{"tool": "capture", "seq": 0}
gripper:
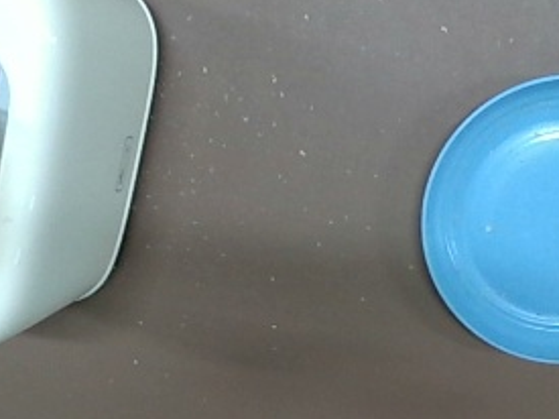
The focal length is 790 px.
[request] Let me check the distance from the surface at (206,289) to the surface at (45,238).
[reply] 162 millimeters
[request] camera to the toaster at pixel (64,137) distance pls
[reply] 433 millimeters
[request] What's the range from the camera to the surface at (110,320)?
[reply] 595 millimeters
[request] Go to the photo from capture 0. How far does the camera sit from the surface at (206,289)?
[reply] 580 millimeters
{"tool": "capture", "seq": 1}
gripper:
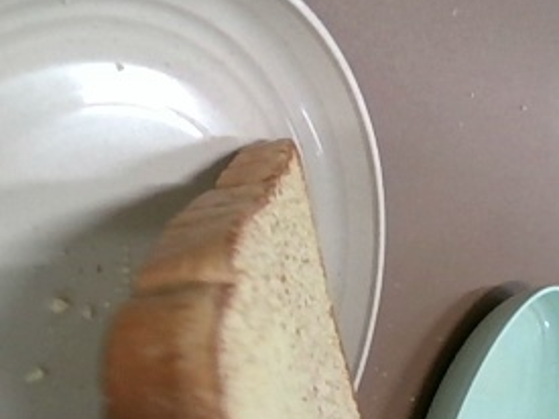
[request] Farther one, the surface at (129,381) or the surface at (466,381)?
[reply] the surface at (466,381)
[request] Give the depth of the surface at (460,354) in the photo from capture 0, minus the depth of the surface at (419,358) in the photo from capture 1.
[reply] 185 millimeters
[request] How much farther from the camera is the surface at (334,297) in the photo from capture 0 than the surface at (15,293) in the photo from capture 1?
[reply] 376 millimeters
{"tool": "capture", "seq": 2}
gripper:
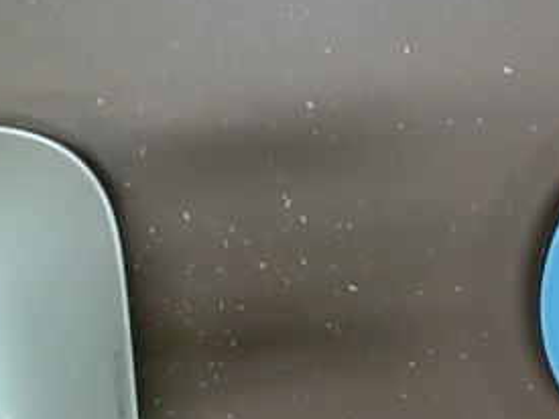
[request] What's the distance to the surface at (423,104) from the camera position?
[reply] 368 millimeters
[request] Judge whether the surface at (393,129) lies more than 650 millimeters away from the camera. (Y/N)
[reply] N
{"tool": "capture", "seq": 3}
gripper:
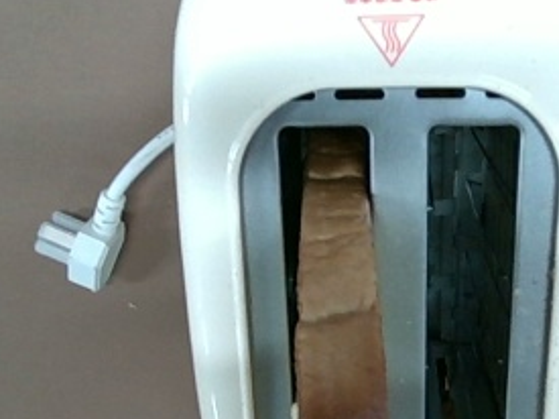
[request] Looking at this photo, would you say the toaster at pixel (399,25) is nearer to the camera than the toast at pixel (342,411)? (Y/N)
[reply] N
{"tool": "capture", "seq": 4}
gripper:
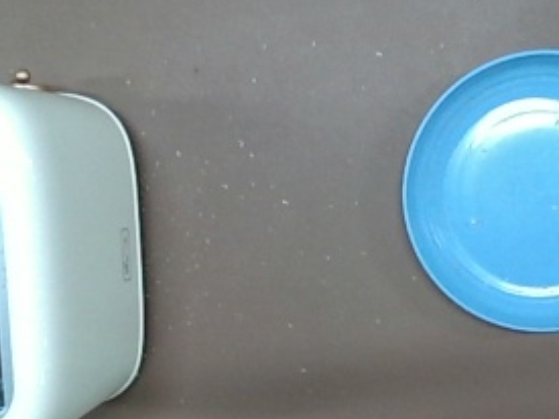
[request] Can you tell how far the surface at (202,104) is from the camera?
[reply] 598 millimeters
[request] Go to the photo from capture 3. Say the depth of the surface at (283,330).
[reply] 234 millimeters
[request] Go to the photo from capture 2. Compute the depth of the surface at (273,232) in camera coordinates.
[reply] 383 millimeters
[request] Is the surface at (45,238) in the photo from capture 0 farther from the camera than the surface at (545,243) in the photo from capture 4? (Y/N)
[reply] N
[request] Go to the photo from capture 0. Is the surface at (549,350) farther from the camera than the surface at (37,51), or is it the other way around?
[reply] the surface at (549,350)
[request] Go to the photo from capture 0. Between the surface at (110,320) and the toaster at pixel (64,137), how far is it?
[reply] 202 millimeters
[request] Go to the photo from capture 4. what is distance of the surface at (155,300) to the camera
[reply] 612 millimeters
